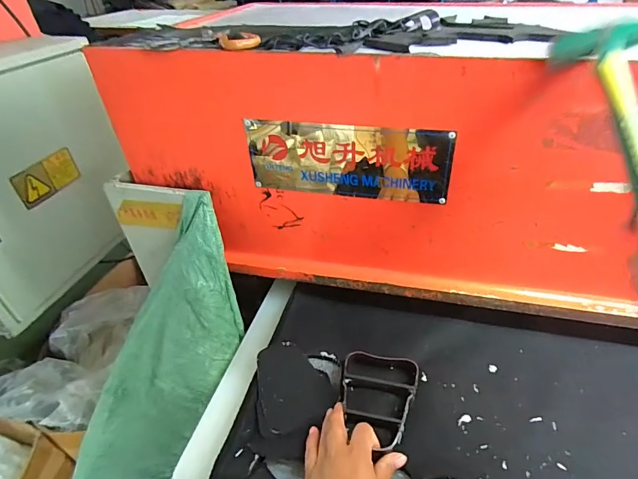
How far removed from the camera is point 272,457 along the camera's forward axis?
46.0cm

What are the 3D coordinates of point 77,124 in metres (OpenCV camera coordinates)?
(-0.582, -0.279, 0.969)

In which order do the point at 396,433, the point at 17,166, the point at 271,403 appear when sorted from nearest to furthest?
1. the point at 396,433
2. the point at 271,403
3. the point at 17,166

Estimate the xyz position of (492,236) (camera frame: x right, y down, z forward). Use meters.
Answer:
(0.247, -0.004, 0.519)

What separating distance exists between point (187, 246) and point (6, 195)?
0.523 metres

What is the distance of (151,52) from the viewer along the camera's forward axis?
0.479m

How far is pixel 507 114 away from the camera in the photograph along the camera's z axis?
1.361 feet

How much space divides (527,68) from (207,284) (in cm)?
49.7

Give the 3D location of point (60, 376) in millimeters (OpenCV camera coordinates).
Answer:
(-679, 360, 1057)

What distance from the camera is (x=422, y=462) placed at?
43.8cm

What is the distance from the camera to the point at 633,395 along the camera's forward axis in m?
0.461

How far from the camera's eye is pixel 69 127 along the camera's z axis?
955mm

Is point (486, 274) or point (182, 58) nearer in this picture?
point (182, 58)

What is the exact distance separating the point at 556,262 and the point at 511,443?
24.8 cm

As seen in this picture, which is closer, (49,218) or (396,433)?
(396,433)

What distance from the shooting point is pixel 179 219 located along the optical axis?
1.966 feet

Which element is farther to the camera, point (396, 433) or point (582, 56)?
point (396, 433)

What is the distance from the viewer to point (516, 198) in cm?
47.9

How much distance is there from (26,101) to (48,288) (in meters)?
0.414

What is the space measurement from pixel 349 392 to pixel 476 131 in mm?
365

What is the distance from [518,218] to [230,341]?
1.509ft

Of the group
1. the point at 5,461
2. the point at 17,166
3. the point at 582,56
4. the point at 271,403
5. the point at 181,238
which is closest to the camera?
the point at 582,56

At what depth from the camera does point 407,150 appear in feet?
1.570
